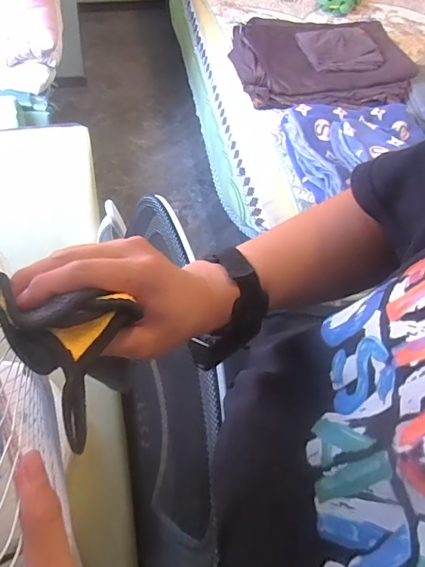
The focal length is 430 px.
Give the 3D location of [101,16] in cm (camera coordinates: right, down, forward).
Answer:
(-56.4, -136.3, 195.4)

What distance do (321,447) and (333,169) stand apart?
3.149 ft

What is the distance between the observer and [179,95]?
1949 mm

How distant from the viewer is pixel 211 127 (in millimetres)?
1596

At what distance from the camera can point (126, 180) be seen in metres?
1.694

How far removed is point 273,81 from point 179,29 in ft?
2.475

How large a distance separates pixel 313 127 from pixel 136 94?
103.6 cm

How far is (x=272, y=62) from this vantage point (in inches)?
52.53

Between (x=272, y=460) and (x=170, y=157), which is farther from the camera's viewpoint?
(x=170, y=157)

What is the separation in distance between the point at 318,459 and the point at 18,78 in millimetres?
1298

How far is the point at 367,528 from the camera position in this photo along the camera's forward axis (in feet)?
0.854

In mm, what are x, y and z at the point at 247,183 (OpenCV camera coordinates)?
(109, -329, 1362)

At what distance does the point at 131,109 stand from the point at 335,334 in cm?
183.0

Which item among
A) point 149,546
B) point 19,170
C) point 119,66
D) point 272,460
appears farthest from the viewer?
point 119,66

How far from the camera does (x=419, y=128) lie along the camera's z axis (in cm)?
133.5

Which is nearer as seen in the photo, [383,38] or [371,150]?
[371,150]

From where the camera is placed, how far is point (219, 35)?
1.529 m

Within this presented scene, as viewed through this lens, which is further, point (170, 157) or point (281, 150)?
point (170, 157)

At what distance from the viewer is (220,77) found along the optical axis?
1.498m

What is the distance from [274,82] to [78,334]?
1.296m

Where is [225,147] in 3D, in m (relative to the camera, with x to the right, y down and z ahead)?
(0.042, -0.487, 1.478)

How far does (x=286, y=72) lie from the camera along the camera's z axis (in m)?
1.338

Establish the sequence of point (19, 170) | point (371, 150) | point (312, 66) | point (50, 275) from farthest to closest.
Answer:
point (312, 66) → point (371, 150) → point (19, 170) → point (50, 275)
